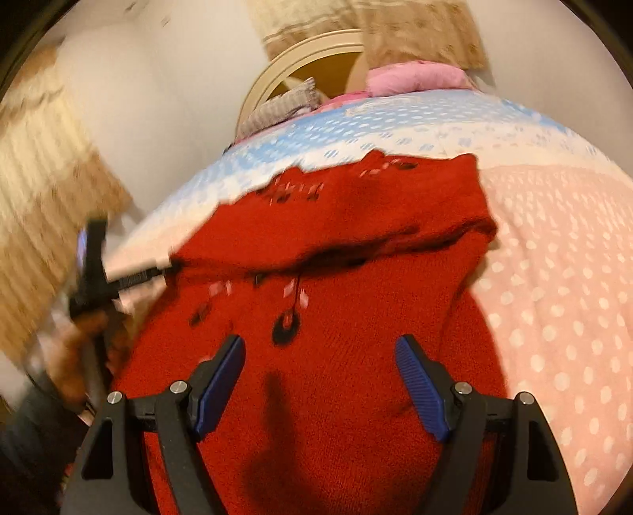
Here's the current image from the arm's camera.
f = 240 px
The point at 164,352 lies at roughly 0.184 m from the camera.
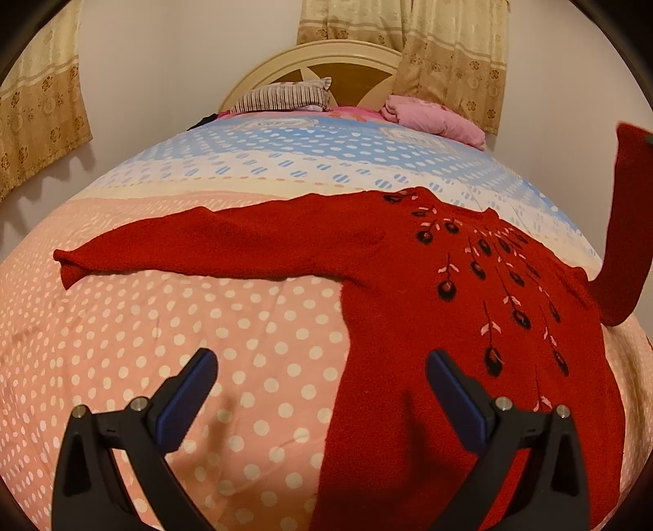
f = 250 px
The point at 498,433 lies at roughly 0.049 m from the camera.
